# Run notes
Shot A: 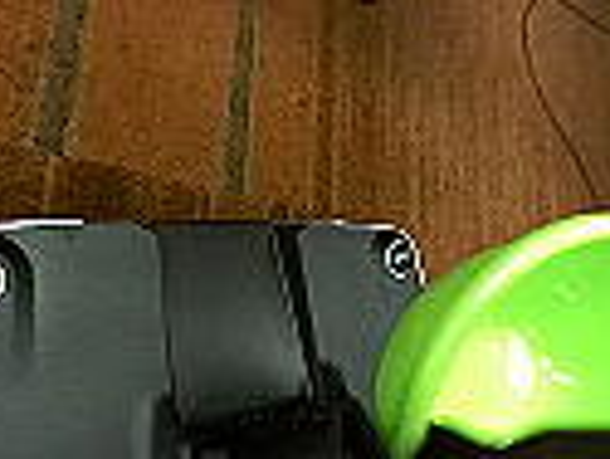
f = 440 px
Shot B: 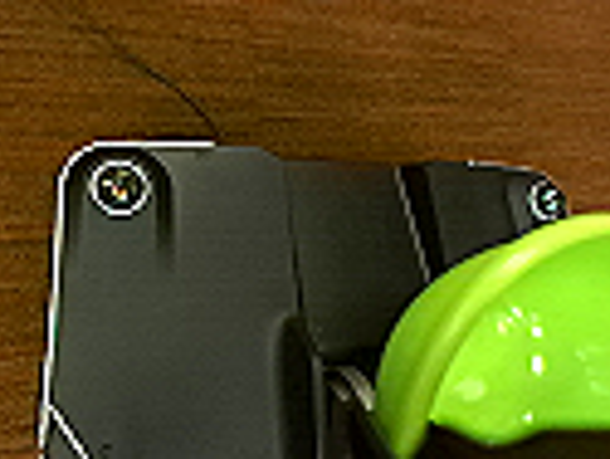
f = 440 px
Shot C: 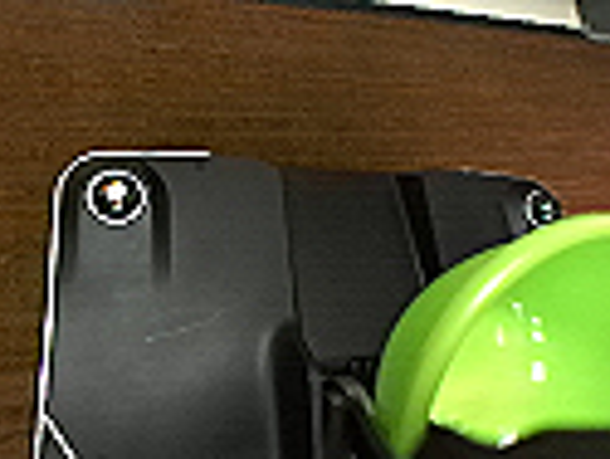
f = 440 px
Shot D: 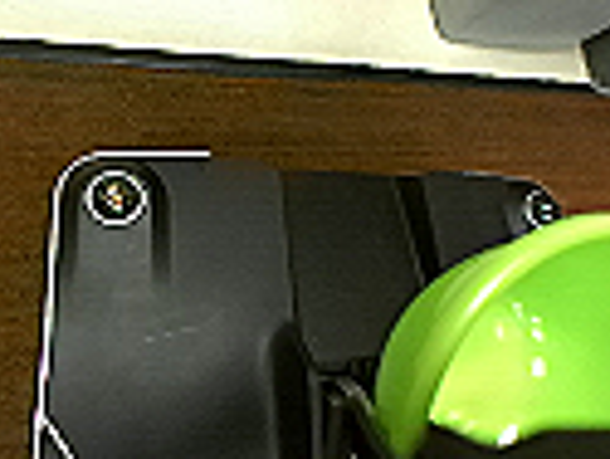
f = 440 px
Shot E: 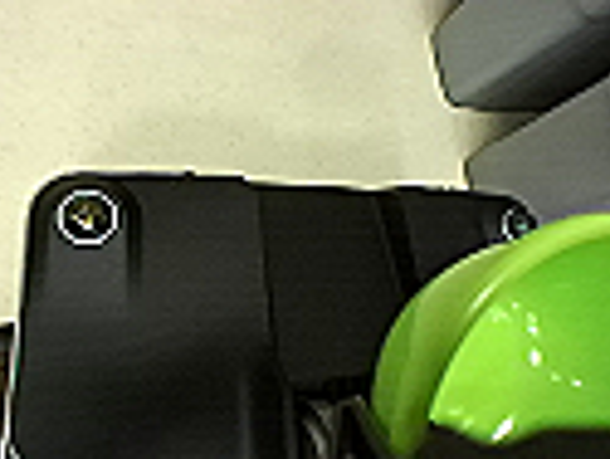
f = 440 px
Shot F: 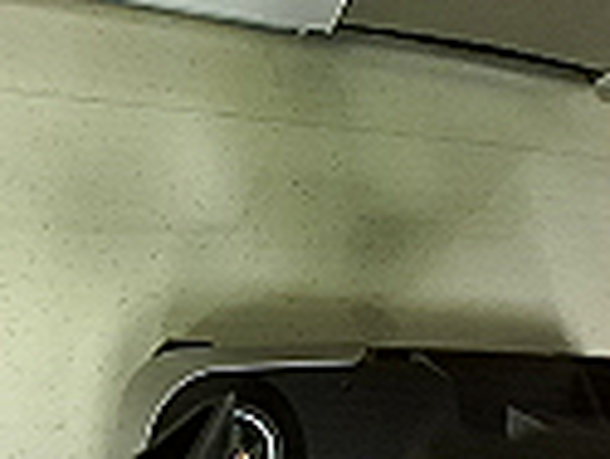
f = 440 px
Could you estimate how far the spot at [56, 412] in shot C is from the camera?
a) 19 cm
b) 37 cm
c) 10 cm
b
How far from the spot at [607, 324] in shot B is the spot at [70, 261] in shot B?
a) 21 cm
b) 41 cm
b
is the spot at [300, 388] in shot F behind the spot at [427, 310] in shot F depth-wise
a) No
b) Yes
a
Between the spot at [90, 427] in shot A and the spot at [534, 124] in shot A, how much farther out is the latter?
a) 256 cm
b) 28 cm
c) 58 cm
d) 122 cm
d
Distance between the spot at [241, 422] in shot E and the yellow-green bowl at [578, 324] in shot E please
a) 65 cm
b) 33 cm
b
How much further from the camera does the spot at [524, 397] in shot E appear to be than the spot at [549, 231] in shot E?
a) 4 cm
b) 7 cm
a
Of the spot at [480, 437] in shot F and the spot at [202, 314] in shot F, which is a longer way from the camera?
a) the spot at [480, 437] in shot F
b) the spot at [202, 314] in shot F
b
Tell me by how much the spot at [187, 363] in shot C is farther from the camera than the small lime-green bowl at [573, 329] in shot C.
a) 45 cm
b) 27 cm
b
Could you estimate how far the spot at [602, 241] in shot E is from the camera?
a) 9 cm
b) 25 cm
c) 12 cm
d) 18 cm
c
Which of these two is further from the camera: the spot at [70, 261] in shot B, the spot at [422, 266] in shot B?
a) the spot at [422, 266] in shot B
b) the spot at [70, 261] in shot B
a
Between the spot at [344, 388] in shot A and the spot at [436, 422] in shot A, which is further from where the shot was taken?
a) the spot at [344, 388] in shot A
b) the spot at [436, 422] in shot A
a
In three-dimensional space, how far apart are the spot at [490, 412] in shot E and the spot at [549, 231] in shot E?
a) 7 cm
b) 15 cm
a
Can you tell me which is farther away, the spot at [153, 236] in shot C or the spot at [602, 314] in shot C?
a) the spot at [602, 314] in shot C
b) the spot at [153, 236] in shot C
b
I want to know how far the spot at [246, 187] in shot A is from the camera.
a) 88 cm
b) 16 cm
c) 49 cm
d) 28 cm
a
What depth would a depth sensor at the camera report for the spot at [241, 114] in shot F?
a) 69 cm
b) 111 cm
a
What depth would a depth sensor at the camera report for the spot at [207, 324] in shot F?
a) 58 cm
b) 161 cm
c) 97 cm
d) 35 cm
a
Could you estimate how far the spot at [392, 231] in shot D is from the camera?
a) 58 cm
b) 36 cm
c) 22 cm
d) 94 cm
a
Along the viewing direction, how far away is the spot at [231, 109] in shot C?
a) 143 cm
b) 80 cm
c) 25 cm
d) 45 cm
b
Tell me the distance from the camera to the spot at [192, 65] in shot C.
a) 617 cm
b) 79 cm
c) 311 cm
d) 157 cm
b
